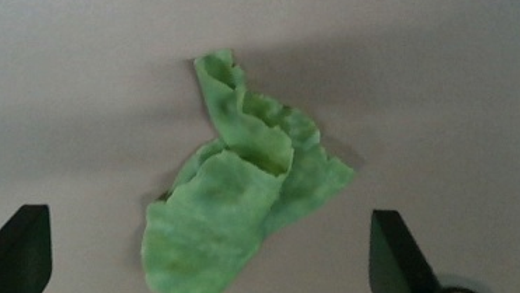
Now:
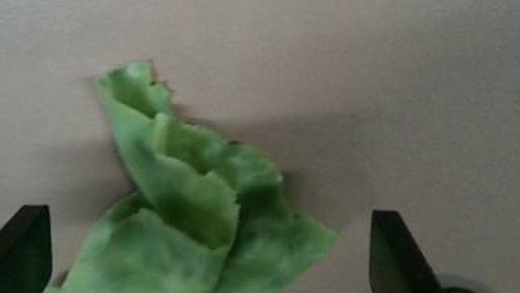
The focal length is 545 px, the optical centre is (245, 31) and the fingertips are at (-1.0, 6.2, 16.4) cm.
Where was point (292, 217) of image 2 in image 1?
[326, 159]
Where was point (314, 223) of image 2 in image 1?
[340, 164]
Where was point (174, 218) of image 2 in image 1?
[247, 156]
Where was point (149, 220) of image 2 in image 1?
[229, 158]
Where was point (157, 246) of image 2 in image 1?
[235, 174]
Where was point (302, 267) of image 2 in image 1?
[330, 193]
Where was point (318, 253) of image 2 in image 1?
[342, 184]
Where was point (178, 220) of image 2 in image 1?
[250, 157]
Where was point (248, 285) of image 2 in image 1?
[294, 203]
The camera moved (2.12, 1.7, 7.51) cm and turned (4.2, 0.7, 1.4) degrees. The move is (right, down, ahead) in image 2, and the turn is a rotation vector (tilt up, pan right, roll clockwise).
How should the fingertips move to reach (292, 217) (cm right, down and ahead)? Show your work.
In image 1: (326, 159)
Lens distortion: small
Without the rotation = (326, 159) rotated by (-4.2, -0.7, -1.4) degrees = (324, 200)
Disparity in x = 324 − 292 = 32 px
Pixels from centre = 324 − 245 = 79 px
Depth = (focal length × move right − pixels from centre × move ahead) / disparity = (545 × 2.12 − 79 × 7.51) / 32 = (1155.4 − 593.29) / 32 = 562.11 / 32 = 17.6 cm
Right of the camera = (x − centre x) × depth / focal length = (292 − 245) × 17.6 / 545 = 1.5 cm
Down from the camera = (y − centre y) × depth / focal length = (217 − 31) × 17.6 / 545 = 6.0 cm
Offset = (right, down, depth) − fingertips = (1.5, 6.0, 17.6) − (-1.0, 6.2, 16.4) = (2.5, -0.2, 1.2) cm
Between the fingers? maybe
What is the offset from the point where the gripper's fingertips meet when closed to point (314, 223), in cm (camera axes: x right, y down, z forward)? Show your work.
In image 1: (340, 164)
Lens distortion: small
Without the rotation = (340, 164) rotated by (-4.2, -0.7, -1.4) degrees = (339, 204)
Disparity in x = 339 − 314 = 25 px
Pixels from centre = 339 − 245 = 94 px
Depth = (focal length × move right − pixels from centre × move ahead) / disparity = (545 × 2.12 − 94 × 7.51) / 25 = (1155.4 − 705.94) / 25 = 449.46 / 25 = 18.0 cm
Right of the camera = (x − centre x) × depth / focal length = (314 − 245) × 18.0 / 545 = 2.3 cm
Down from the camera = (y − centre y) × depth / focal length = (223 − 31) × 18.0 / 545 = 6.3 cm
Offset = (right, down, depth) − fingertips = (2.3, 6.3, 18.0) − (-1.0, 6.2, 16.4) = (3.3, 0.1, 1.6) cm
Between the fingers? no
